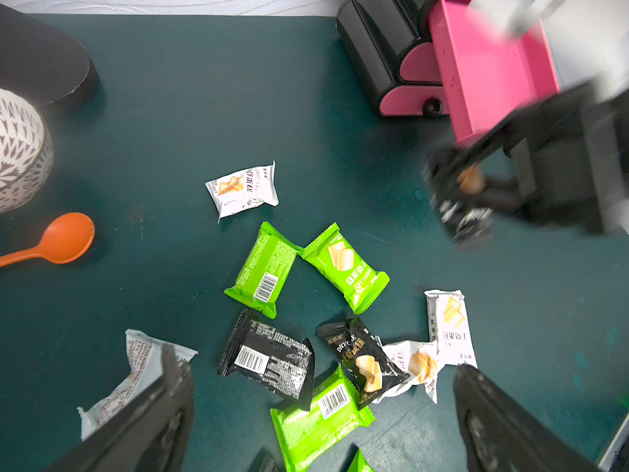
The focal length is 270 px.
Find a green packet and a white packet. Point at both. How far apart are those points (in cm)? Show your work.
Green packet: at (330, 253), depth ≈ 28.2 cm
White packet: at (243, 189), depth ≈ 28.3 cm
Offset across the image ≈ 11.2 cm
Depth offset = 28.3 - 28.2 = 0.1 cm
Total distance = sqrt(offset across the image^2 + depth offset^2) = sqrt(11.2^2 + 0.1^2) = 11.2 cm
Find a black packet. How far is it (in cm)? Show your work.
Location: (267, 356)
Edge pixels: (228, 339), (313, 374)
Span in the image = sqrt((313 - 228)^2 + (374 - 339)^2) = 92 px
Physical span ≈ 7.9 cm
Depth = focal length * physical span / span in the image = 270 * 7.9 / 92 = 23.2 cm
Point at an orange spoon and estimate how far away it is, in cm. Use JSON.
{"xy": [68, 235], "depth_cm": 22.4}
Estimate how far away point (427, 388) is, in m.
0.268
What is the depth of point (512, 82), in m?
0.341
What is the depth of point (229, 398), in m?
0.223
